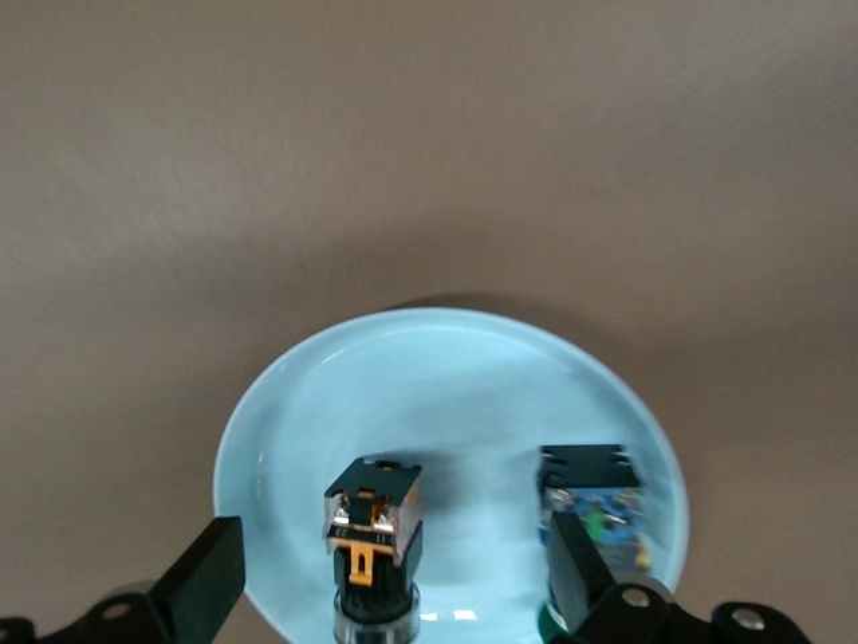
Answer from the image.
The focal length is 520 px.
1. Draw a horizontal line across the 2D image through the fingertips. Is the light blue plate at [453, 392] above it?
Yes.
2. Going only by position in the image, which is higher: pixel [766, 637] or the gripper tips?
In the image, the gripper tips appear higher than pixel [766, 637].
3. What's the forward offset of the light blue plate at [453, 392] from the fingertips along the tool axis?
0.05 m along the approach axis.
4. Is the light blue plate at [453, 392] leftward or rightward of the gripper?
That's right.
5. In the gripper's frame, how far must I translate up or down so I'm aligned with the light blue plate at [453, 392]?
Shift 0.03 m up.
